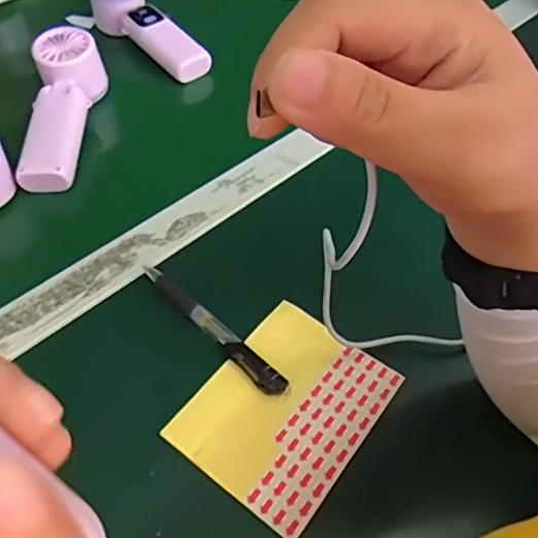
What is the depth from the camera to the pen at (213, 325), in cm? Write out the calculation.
Edges: (144, 268), (283, 392)
Actual size across the line of sight ~ 12.6 cm
Size in the image = sqrt((283 - 144)**2 + (392 - 268)**2) = 186 px
Focal length ~ 590 px
Distance = focal length * actual size / size in the image = 590 * 12.6 / 186 = 40.0 cm
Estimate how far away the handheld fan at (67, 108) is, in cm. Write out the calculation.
Edges: (74, 26), (52, 193)
Actual size across the line of sight ~ 14.7 cm
Size in the image = sqrt((74 - 52)**2 + (193 - 26)**2) = 168 px
Distance = focal length * actual size / size in the image = 590 * 14.7 / 168 = 51.6 cm
